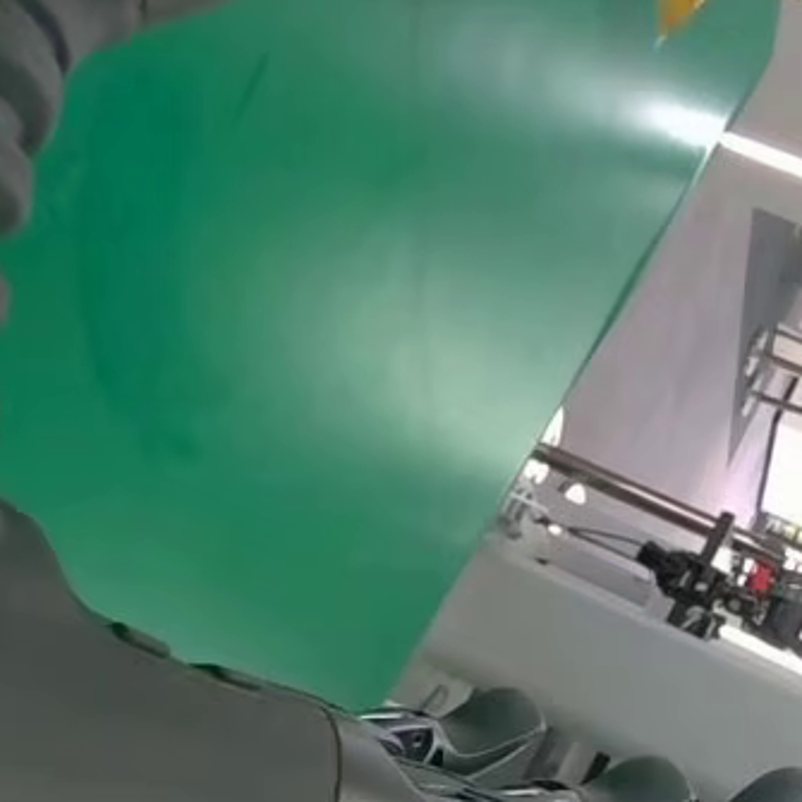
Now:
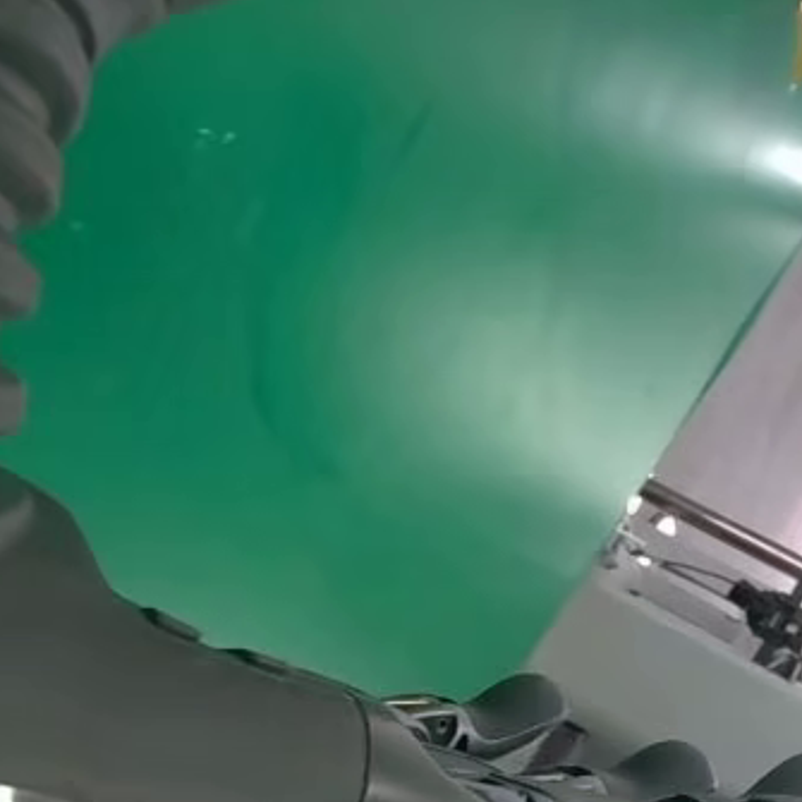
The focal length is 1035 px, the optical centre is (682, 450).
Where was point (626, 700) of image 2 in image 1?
[535, 666]
